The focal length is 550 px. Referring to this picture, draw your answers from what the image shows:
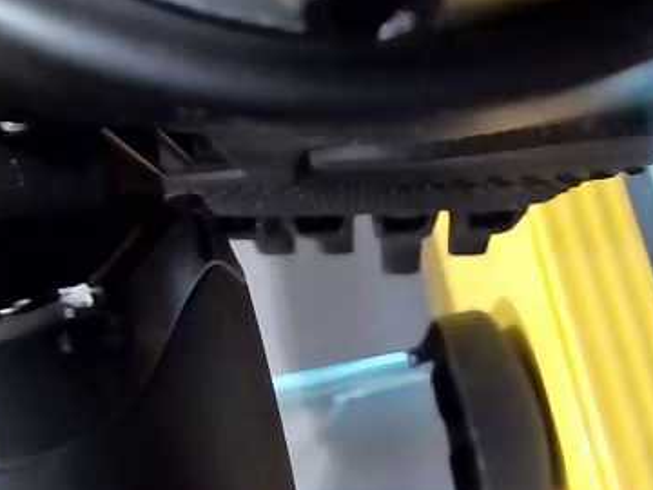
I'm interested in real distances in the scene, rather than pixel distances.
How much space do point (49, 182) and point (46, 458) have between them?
0.032 m

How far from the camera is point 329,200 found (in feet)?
0.289

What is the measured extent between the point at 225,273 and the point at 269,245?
3.7 cm

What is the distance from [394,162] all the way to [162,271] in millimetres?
33

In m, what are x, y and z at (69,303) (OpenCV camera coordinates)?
(-0.025, 0.006, 0.053)

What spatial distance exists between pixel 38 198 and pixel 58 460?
0.031m

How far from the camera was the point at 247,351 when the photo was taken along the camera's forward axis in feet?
0.255

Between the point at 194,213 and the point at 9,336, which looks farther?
the point at 194,213

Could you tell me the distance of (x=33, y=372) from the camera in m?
0.051

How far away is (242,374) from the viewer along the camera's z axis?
7.5cm

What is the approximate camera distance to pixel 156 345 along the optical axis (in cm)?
5.9

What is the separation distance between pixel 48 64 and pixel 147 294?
0.081ft

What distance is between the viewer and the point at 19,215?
65mm

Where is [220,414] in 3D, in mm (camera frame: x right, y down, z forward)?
(-14, 22, 68)

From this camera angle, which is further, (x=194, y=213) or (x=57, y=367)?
(x=194, y=213)

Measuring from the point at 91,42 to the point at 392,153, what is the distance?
0.120 feet

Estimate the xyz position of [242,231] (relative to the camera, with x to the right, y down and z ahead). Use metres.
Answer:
(-0.017, -0.003, 0.109)

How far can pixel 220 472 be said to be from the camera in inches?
2.61

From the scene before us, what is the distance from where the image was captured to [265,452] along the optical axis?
3.09 inches

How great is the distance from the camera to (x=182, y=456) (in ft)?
0.196
